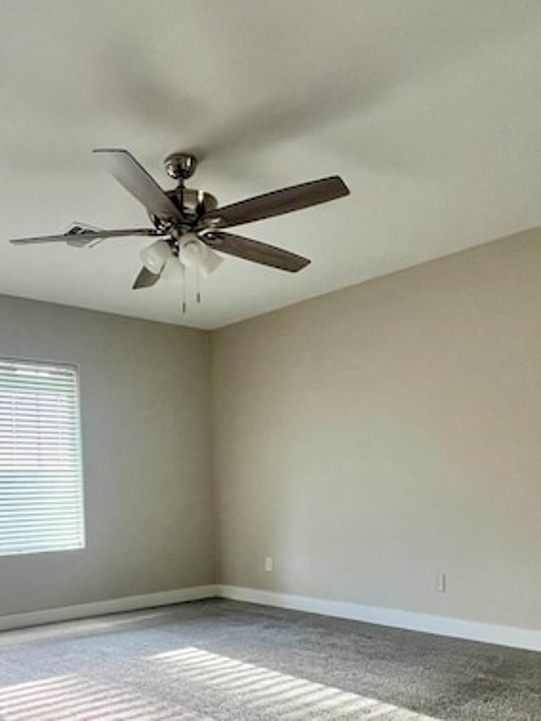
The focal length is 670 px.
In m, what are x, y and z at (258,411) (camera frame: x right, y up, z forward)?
(-0.13, -0.52, 6.13)

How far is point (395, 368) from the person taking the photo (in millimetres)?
5248

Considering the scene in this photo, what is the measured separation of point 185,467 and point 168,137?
11.8 feet

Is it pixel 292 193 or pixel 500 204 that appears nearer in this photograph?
pixel 292 193

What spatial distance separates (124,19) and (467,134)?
65.2 inches

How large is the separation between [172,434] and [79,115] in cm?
360

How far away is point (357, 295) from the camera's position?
5.58m

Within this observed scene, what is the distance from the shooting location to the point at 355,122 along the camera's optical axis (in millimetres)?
3283

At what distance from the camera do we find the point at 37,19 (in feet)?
8.07

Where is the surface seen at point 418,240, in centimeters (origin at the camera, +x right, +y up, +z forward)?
(91, 68, 476)

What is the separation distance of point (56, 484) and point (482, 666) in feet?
11.5

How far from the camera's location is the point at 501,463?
15.0 feet

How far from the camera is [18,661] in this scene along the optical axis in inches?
148

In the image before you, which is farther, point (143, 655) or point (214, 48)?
point (143, 655)

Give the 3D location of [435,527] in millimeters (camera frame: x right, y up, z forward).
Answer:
(1169, -1240, 4801)

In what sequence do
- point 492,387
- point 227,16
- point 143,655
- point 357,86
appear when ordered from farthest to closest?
1. point 492,387
2. point 143,655
3. point 357,86
4. point 227,16

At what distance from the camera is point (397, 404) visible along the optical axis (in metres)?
5.19

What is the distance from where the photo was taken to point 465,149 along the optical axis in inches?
142

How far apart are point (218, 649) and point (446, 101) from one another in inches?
126

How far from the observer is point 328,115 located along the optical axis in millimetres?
3208

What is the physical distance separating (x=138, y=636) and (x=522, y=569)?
2657 millimetres

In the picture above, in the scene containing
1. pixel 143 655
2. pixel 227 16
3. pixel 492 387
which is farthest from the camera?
pixel 492 387

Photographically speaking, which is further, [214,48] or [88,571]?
[88,571]
